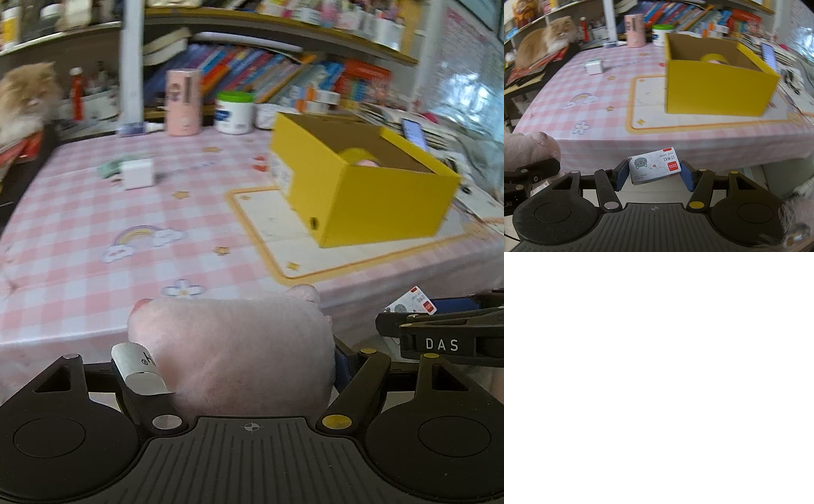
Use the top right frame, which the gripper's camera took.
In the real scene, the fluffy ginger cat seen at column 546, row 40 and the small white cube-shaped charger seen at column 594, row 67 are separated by 41.4 cm, point to point.
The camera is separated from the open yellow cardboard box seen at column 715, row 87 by 23.3 cm.
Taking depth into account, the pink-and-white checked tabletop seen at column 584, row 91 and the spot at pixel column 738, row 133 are 39.5 cm apart.
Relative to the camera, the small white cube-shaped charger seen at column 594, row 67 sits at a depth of 40.4 cm.
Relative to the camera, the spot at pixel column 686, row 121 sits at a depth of 27.9 cm.
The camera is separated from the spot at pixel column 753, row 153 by 30.1 cm.
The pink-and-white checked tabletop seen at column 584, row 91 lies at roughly 36.6 cm from the camera.
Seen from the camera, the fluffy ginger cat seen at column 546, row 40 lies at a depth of 46.5 cm.
